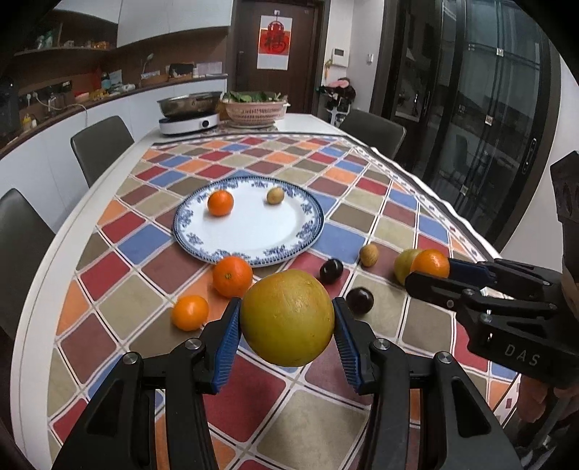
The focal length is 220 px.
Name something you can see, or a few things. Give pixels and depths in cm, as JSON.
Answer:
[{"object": "blue-rimmed plate", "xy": [249, 250], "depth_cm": 26.8}, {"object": "big yellow citrus", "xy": [287, 318], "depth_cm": 8.9}, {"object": "small tan fruit", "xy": [275, 195], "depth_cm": 34.0}]

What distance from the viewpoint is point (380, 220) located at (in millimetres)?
352

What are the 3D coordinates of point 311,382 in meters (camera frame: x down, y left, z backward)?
(0.116, -0.021, -0.163)

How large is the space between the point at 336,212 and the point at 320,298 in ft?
0.907

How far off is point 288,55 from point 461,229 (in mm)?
2416

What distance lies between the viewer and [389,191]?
0.448m

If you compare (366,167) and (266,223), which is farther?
(366,167)

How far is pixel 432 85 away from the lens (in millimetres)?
1023

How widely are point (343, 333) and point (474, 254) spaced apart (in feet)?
1.325

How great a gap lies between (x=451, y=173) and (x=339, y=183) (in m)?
1.246

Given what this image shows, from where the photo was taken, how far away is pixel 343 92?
1.735 meters

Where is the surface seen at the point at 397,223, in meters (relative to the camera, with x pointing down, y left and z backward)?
(-0.040, -0.192, -0.353)

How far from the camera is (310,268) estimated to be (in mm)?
261

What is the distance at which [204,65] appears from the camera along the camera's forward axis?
56.53 inches

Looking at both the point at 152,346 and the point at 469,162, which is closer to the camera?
the point at 152,346

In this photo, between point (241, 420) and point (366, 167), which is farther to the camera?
point (366, 167)

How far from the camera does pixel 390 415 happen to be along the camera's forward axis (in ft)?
0.138

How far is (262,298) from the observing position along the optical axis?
9.4cm
